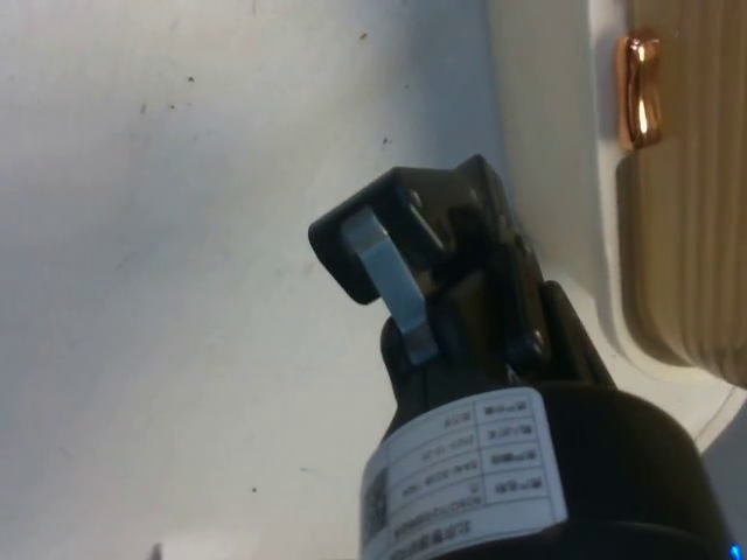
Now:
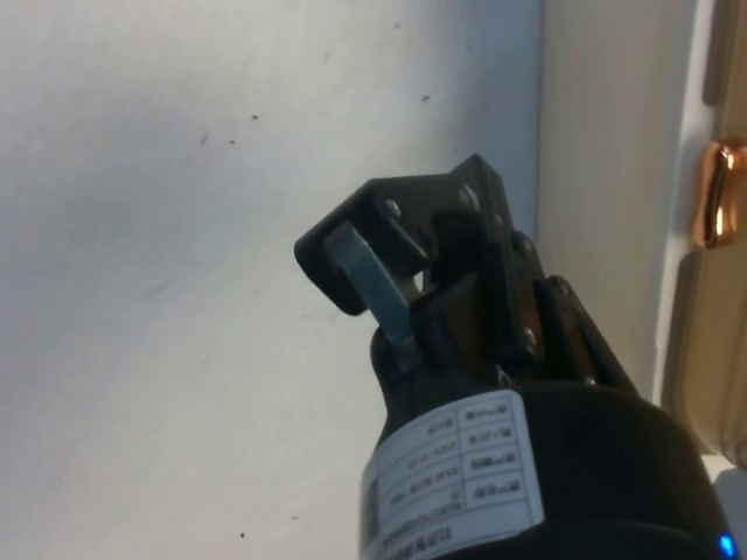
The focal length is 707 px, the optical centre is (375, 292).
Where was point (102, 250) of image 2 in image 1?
[65, 228]
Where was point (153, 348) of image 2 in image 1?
[133, 318]
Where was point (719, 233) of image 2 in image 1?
[644, 132]
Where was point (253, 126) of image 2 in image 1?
[191, 88]
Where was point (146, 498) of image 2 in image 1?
[154, 462]
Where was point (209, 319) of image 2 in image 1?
[183, 284]
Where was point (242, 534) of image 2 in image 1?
[253, 489]
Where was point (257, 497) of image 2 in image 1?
[263, 453]
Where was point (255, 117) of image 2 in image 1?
[191, 78]
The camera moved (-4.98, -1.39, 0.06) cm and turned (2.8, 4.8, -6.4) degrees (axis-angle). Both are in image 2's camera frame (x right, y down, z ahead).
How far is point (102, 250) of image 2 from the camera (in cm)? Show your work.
Match in image 1: (65, 228)
Lens distortion: small
With the camera's turn undone = (65, 228) rotated by (-2.8, -4.8, 6.4) degrees = (1, 222)
Shift in x = 1 - 102 = -101 px
Pixels from centre = 1 - 375 = -374 px
Depth = (focal length * move right - pixels from centre * move ahead) / shift = (707 * (-4.98) - (-374) * 0.06) / (-101) = (-3520.86 - (-22.44)) / (-101) = -3498.42 / (-101) = 34.6 cm
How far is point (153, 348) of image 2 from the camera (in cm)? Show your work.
Match in image 1: (133, 318)
Lens distortion: small
With the camera's turn undone = (133, 318) rotated by (-2.8, -4.8, 6.4) degrees = (61, 323)
Shift in x = 61 - 153 = -92 px
Pixels from centre = 61 - 375 = -314 px
Depth = (focal length * move right - pixels from centre * move ahead) / shift = (707 * (-4.98) - (-314) * 0.06) / (-92) = (-3520.86 - (-18.84)) / (-92) = -3502.02 / (-92) = 38.1 cm
